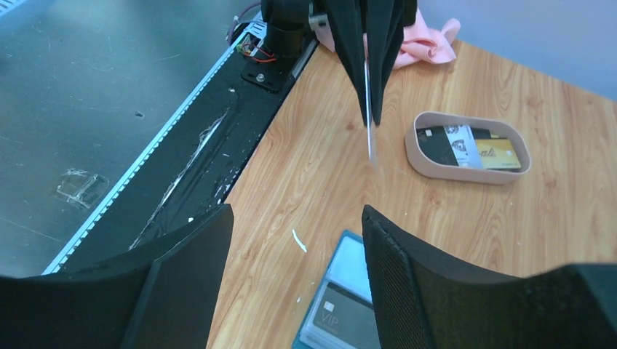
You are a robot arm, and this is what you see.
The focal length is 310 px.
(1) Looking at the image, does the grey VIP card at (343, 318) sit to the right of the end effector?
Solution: Yep.
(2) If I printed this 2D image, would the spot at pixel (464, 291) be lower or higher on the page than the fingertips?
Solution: The spot at pixel (464, 291) is lower in the 2D image.
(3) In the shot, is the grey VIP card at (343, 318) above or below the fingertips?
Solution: In the shot, the grey VIP card at (343, 318) is below the fingertips.
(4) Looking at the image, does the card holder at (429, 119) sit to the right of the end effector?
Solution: Yep.
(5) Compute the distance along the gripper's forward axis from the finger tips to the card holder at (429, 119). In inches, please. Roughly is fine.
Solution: That'd be 12 inches.
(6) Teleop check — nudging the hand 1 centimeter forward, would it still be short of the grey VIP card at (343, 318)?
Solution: Yep.
